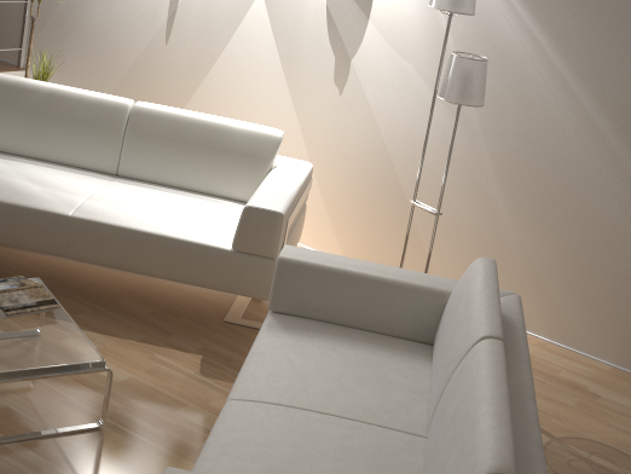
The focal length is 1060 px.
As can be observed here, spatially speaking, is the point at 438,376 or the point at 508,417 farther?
the point at 438,376

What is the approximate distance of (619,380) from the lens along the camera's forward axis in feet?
15.7

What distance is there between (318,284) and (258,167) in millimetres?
1240

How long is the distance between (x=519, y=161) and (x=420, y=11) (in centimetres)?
88

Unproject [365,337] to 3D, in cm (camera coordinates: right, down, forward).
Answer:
(18, 34, 376)

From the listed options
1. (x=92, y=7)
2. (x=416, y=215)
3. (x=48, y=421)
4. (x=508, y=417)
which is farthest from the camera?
(x=92, y=7)

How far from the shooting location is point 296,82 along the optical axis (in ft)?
18.2

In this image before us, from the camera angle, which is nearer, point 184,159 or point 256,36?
point 184,159

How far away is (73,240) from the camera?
177 inches

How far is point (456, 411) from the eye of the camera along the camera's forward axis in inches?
111

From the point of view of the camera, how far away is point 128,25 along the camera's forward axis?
6107mm

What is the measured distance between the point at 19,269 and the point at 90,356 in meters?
1.36

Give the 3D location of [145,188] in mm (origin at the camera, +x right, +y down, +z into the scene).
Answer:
(-780, -229, 4913)

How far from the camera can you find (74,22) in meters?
6.34

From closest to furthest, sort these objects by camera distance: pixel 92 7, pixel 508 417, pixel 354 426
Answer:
pixel 508 417
pixel 354 426
pixel 92 7

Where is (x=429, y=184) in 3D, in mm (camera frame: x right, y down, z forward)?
(567, -262, 5248)

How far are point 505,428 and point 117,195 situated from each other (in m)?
2.64

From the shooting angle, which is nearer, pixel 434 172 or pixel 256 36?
pixel 434 172

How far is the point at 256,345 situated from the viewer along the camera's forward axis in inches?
142

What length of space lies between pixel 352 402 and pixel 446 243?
2.10m

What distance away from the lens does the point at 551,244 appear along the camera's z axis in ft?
16.3

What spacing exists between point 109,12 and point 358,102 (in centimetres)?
176

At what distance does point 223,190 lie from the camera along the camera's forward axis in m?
4.97
